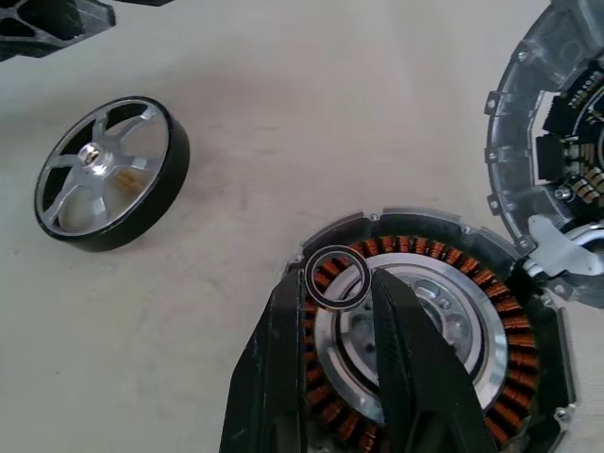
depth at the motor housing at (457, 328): 11.0 cm
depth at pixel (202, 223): 17.9 cm
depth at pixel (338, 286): 10.8 cm
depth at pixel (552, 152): 10.3 cm
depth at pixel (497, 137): 11.4 cm
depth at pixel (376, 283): 9.5 cm
